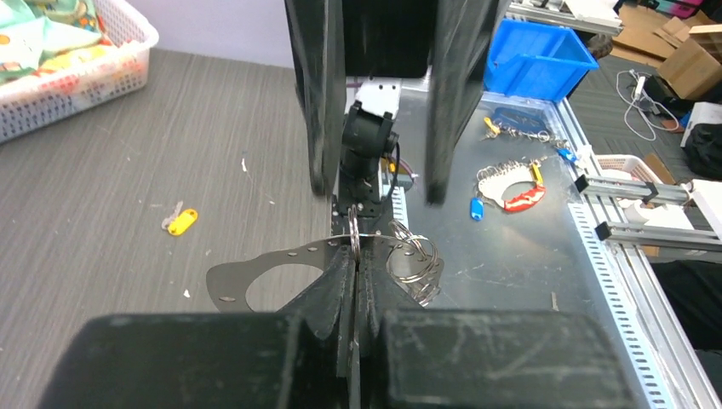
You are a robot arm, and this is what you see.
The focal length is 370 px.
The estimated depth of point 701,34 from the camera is 2521 millimeters.
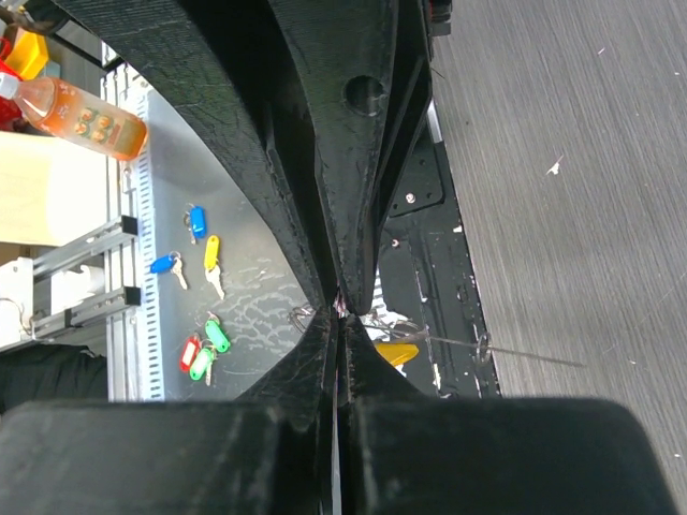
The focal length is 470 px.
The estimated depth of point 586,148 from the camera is 438 millimeters.
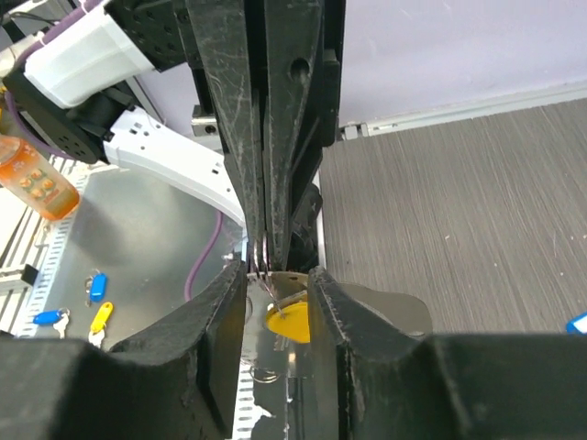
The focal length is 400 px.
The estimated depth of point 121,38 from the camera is 295 millimeters.
